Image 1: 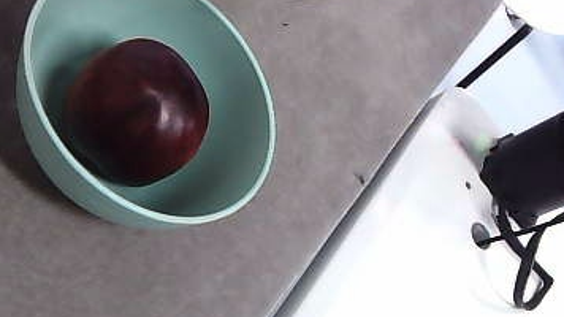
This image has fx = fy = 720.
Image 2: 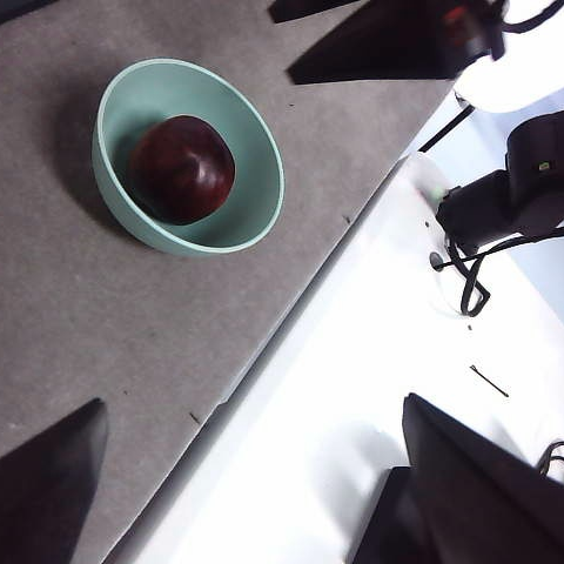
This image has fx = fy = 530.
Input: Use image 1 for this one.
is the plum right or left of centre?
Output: left
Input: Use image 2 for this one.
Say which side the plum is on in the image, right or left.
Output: left
